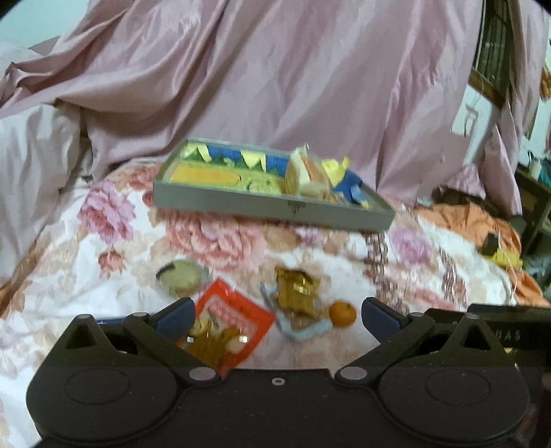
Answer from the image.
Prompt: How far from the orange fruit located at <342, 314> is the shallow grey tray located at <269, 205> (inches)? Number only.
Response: 6.4

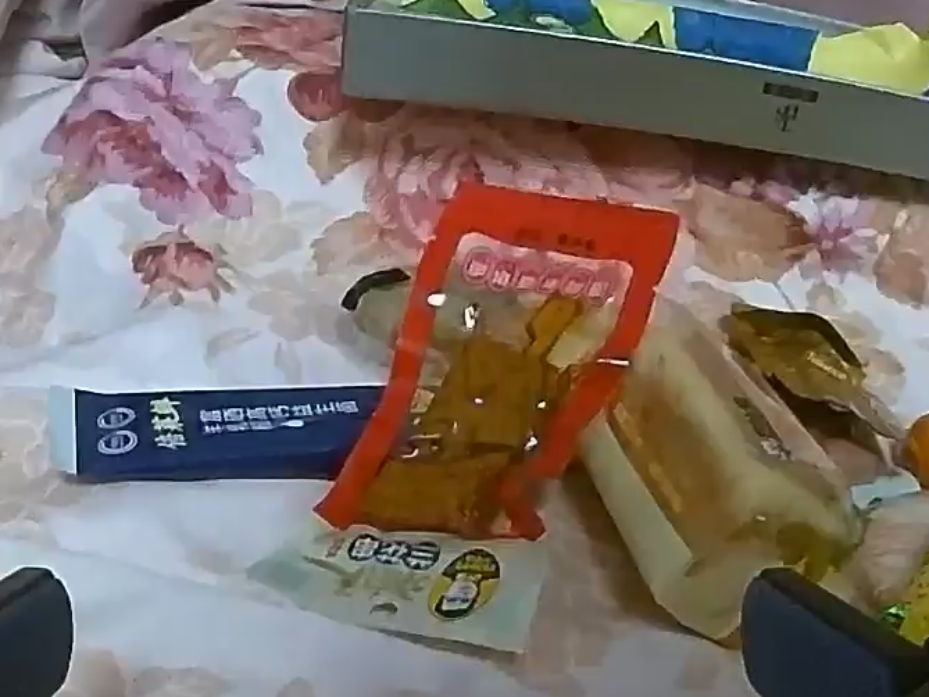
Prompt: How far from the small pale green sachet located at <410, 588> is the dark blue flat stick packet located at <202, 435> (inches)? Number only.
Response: 3.2

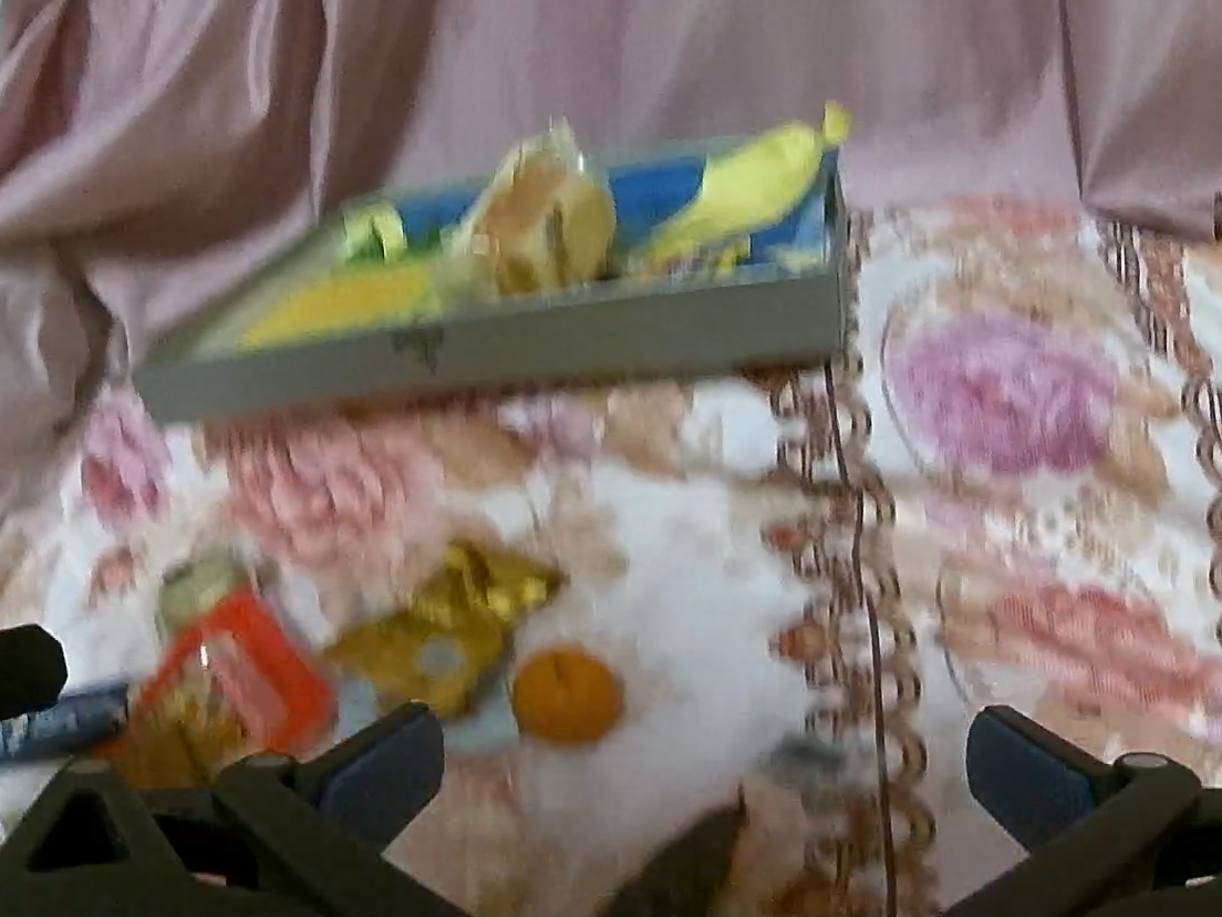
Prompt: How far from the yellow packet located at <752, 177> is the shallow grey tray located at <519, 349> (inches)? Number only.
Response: 9.4

